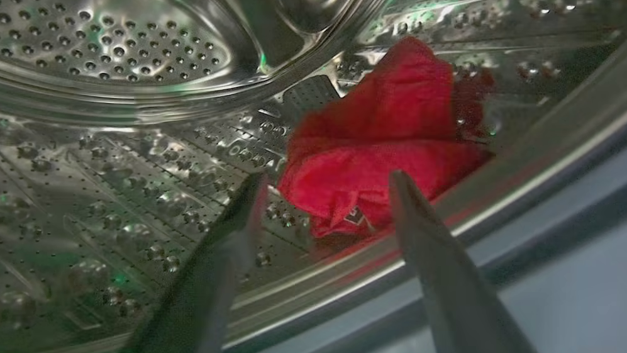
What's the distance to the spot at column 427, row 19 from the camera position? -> 31 centimeters.
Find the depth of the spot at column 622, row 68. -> 13 centimeters.
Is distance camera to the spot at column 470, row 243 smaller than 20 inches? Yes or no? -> Yes.
